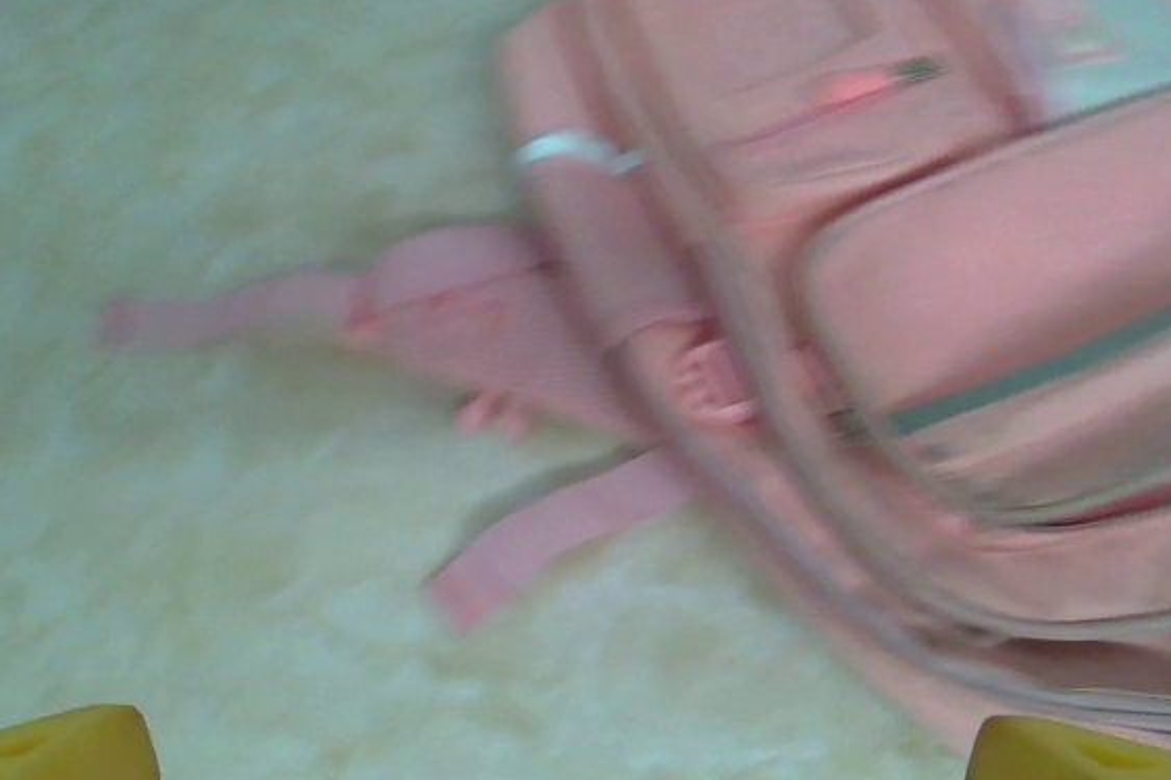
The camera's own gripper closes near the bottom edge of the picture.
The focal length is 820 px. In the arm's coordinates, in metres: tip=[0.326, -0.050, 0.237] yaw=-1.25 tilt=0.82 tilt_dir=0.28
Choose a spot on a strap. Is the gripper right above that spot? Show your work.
Strap: pixel (548, 541)
Going straight down, the gripper lands at: (531, 763)
Error right in the image ≈ 0.006 m
Error up in the image ≈ 0.083 m
Image right, in the arm's axes = (cos(yaw), sin(yaw)) = (cos(-1.25), sin(-1.25)) = (0.315, -0.949)
Image up, in the arm's axes = (-sin(yaw), cos(yaw)) = (0.949, 0.315)
Move = error right · image right + error up · image up = 0.006 · (0.315, -0.949) + 0.083 · (0.949, 0.315) = (0.081, 0.020) m
Goal = tip + move = (0.326, -0.050) + (0.081, 0.020) = (0.407, -0.030) m
Length of the move = √(0.081² + 0.020²) = 0.083 m
Lined up (within 0.02 m)? 0.083 ≥ 0.02, so no
